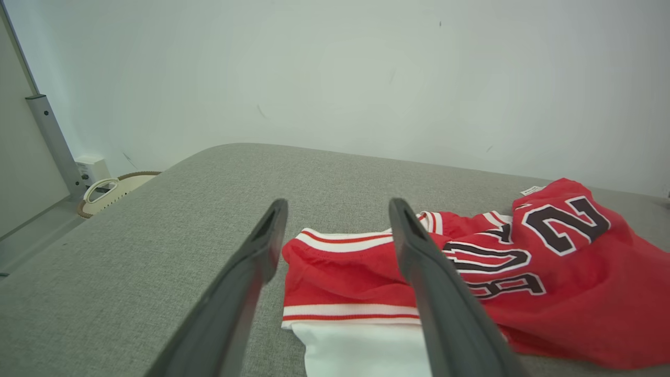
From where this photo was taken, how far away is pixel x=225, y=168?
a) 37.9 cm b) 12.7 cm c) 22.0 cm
a)
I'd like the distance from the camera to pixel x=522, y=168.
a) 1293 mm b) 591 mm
b)
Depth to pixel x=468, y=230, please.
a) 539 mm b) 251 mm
b)
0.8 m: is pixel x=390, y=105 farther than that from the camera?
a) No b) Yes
a)
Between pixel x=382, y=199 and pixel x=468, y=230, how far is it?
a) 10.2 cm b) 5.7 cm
a)
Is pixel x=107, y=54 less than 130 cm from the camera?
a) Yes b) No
a)
